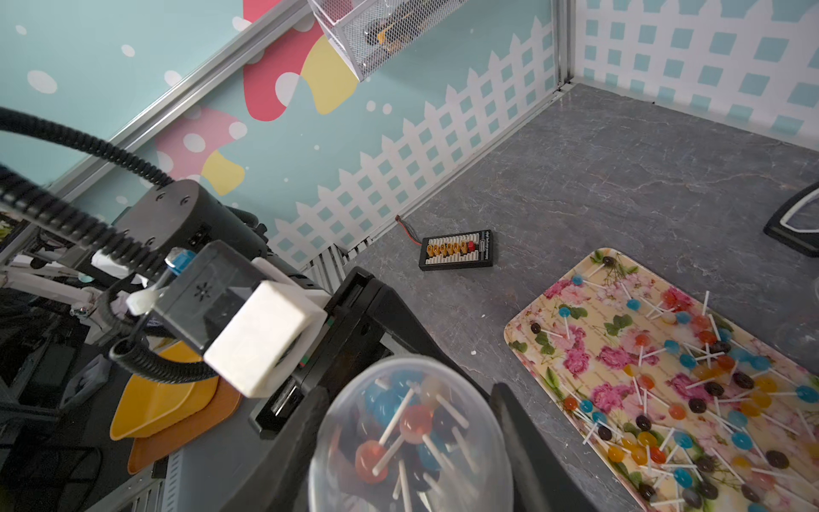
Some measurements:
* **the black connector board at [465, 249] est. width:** 6.9cm
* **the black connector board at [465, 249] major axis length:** 14.2cm
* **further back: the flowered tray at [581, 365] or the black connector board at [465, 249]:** the black connector board
